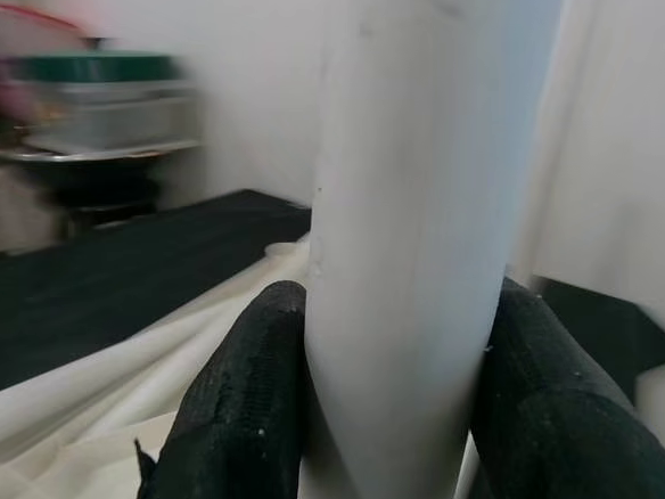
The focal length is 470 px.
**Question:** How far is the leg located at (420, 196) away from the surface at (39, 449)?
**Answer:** Just about 40.8 cm.

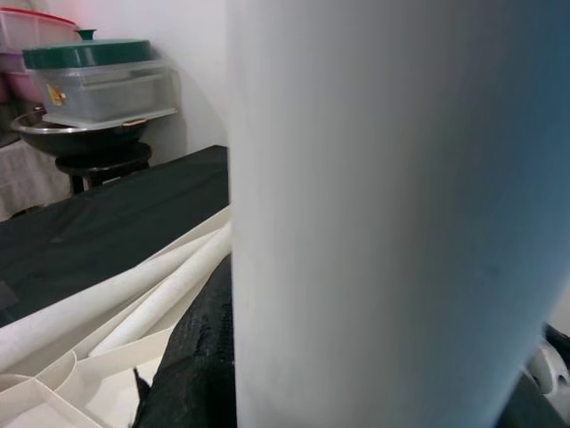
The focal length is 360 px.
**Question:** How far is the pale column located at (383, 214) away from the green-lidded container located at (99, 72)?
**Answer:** Just about 97.5 cm.

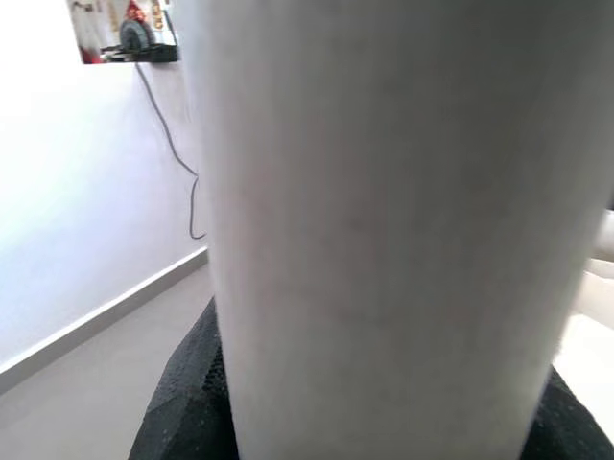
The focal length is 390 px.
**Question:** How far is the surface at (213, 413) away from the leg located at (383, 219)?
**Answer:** Just about 4.4 cm.

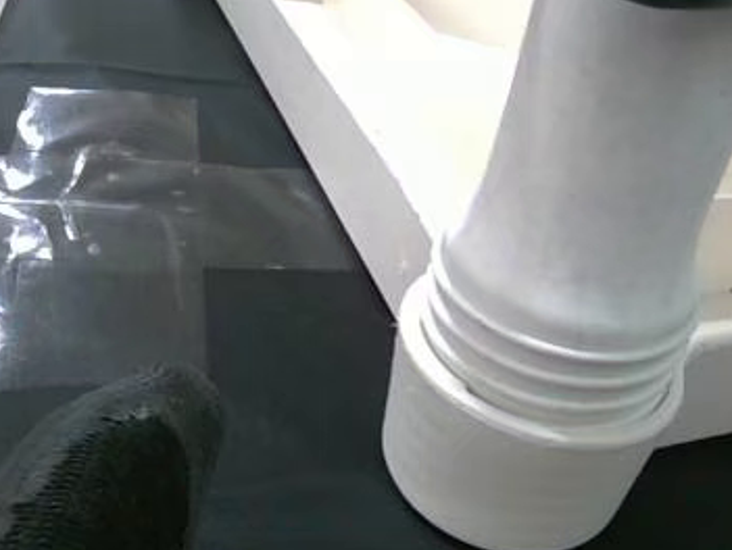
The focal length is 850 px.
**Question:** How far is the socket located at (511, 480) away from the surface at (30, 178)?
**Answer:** Just about 19.3 cm.

